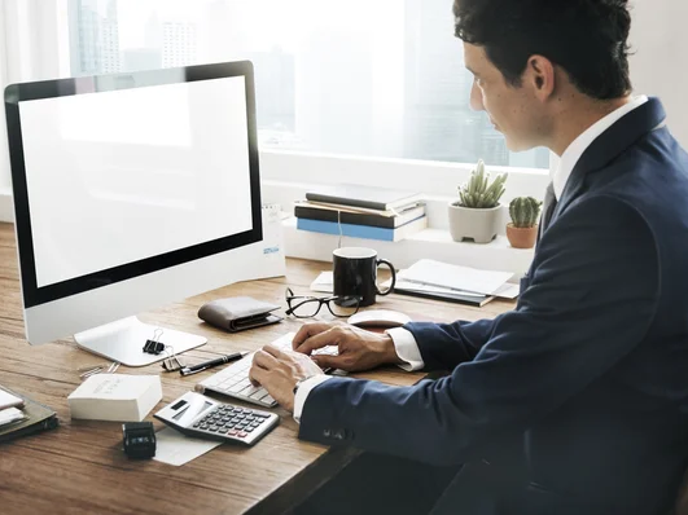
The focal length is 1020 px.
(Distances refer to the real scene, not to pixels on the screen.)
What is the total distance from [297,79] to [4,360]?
132cm

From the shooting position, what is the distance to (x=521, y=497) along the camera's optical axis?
5.19ft

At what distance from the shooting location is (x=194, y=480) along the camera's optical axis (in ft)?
4.50

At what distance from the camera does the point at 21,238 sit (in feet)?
5.42

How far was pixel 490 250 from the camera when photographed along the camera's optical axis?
2423 millimetres

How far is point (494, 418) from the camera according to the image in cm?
139

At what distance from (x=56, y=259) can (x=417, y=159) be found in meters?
1.27

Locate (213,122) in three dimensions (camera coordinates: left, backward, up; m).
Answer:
(0.26, -2.00, 0.27)

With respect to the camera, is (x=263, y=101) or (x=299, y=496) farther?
(x=263, y=101)

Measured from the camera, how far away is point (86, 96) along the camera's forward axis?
177 centimetres

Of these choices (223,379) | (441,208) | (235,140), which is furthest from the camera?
(441,208)

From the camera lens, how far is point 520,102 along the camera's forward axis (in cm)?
153

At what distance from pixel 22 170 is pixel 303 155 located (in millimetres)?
1242

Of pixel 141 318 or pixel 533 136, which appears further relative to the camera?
pixel 141 318

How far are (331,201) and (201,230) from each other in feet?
1.93

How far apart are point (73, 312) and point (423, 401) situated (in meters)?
0.66

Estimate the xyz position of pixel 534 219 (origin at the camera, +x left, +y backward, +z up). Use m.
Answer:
(-0.45, -2.40, 0.09)

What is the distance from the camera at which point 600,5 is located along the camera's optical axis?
1442 millimetres

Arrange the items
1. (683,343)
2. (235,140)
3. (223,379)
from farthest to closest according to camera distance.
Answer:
(235,140)
(223,379)
(683,343)

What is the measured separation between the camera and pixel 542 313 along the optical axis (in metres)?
1.36

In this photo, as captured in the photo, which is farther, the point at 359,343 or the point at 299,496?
the point at 359,343

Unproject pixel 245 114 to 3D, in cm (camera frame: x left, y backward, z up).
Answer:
(20, -206, 29)

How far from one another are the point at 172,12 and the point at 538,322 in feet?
6.27
